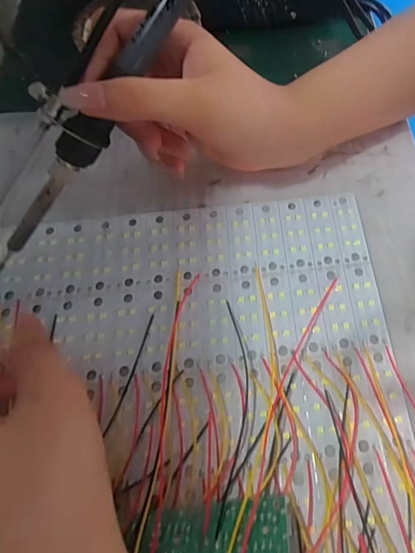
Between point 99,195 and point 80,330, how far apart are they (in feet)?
0.273

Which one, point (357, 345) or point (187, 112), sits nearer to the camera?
point (187, 112)

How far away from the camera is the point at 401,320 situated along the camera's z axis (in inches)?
8.82

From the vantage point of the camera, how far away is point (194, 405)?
0.747 ft

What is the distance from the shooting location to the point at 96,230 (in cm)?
26.7

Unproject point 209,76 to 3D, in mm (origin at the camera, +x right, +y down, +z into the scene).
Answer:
(1, -100, 201)

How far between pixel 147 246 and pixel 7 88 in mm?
176

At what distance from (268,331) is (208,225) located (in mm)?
71

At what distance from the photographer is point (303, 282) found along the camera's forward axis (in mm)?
239

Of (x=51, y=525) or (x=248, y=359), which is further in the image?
(x=248, y=359)

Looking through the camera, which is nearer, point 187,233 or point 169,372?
point 169,372

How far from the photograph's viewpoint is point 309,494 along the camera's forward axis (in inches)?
8.17

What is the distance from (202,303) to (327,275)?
7.1cm

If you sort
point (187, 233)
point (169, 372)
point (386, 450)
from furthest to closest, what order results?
point (187, 233) → point (169, 372) → point (386, 450)

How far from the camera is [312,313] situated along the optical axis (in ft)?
0.763

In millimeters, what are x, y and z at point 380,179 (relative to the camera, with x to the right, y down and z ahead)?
(111, -61, 254)

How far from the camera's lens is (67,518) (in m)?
0.164

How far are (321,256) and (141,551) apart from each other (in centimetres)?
15.2

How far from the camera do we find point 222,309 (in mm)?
240

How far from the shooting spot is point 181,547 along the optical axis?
0.644 ft

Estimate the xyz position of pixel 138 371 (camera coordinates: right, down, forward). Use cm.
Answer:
(-3.2, 4.5, 23.7)

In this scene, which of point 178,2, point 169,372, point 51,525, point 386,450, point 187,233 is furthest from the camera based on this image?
point 187,233
